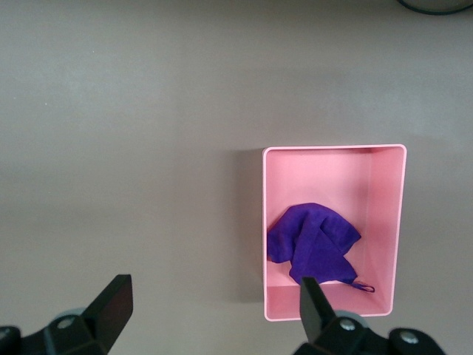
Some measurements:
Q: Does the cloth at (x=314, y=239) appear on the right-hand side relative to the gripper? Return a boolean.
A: true
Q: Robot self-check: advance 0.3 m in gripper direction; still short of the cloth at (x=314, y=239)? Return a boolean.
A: true
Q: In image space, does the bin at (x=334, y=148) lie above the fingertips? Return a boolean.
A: true
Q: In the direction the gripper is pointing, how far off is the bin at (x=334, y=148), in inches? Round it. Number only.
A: 14
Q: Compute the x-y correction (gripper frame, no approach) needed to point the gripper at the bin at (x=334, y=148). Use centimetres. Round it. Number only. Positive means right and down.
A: [+19, -7]
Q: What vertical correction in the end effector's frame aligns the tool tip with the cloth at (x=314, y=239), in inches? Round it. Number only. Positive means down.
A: +4
